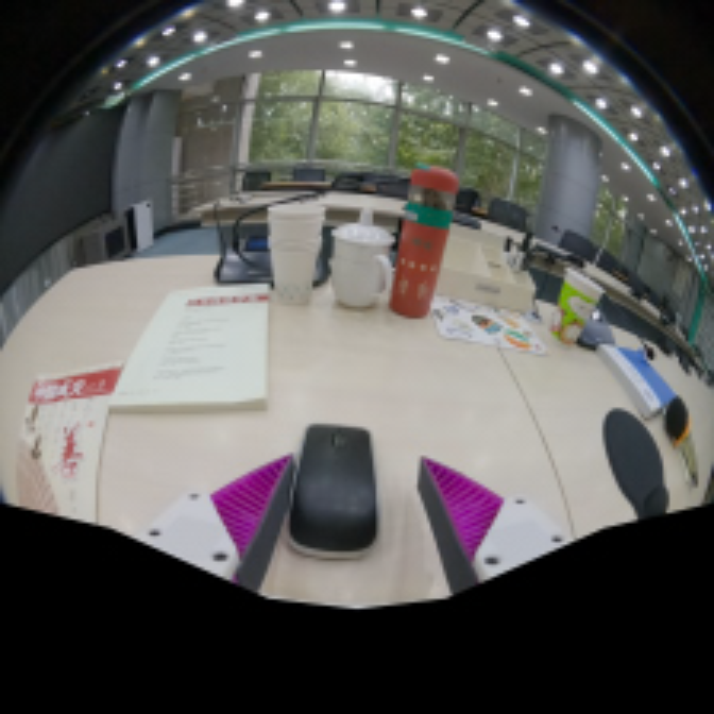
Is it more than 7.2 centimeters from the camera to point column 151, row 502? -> yes
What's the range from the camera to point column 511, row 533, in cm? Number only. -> 7.2
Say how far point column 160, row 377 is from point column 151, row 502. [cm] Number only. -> 13.5
